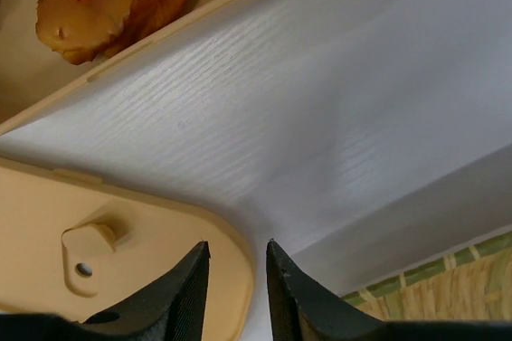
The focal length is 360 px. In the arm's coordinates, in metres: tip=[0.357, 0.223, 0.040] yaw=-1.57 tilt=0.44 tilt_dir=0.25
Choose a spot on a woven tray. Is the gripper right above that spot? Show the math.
Woven tray: at (482, 281)
Spot straight below the gripper: (241, 219)
Error right in the picture ≈ 0.106 m
Error up in the picture ≈ -0.014 m
Picture right, in the arm's axes = (cos(yaw), sin(yaw)) = (cos(-1.57), sin(-1.57)) = (0.001, -1.000)
Picture up, in the arm's axes = (-sin(yaw), cos(yaw)) = (1.000, 0.001)
Move = error right · picture right + error up · picture up = 0.106 · (0.001, -1.000) + (-0.014) · (1.000, 0.001) = (-0.014, -0.106) m
New position = tip + move = (0.357, 0.223) + (-0.014, -0.106) = (0.343, 0.117) m
Length of the move = √((-0.014)² + (-0.106)²) = 0.107 m
Lined up (within 0.02 m)? 0.107 ≥ 0.02, so no
